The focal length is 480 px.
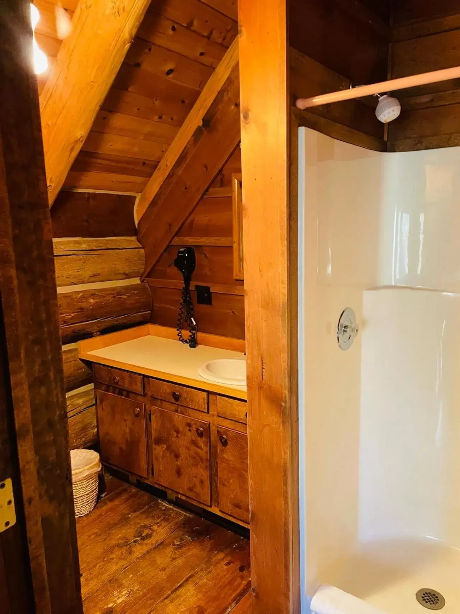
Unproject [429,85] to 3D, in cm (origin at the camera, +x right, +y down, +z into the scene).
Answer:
(78, -87, 189)

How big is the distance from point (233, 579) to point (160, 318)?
1593 mm

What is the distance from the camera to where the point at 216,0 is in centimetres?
201

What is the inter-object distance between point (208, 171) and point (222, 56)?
0.55m

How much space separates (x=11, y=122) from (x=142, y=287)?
2.41 metres

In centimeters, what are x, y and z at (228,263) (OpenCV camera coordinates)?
(-1, -24, 268)

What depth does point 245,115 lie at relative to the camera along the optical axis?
150 cm

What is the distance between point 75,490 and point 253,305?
60.3 inches

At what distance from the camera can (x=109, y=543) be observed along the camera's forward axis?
2309 mm

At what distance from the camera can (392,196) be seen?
2.02 meters

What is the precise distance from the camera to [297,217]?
148 centimetres

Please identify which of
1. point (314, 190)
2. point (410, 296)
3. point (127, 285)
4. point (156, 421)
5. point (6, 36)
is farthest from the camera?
point (127, 285)

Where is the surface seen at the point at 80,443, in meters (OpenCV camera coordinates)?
(-0.87, 0.79, 2.80)

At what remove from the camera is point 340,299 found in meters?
1.77

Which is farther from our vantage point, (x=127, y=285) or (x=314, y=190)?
(x=127, y=285)

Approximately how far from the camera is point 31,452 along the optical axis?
2.56 feet

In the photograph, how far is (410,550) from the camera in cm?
200

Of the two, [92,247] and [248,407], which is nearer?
[248,407]

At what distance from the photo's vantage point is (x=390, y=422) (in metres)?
2.04

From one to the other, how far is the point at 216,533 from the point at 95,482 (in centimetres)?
68

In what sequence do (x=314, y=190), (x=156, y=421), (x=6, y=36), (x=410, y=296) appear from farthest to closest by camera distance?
(x=156, y=421) > (x=410, y=296) > (x=314, y=190) > (x=6, y=36)

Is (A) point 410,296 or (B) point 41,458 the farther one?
(A) point 410,296

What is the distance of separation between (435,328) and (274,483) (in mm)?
912
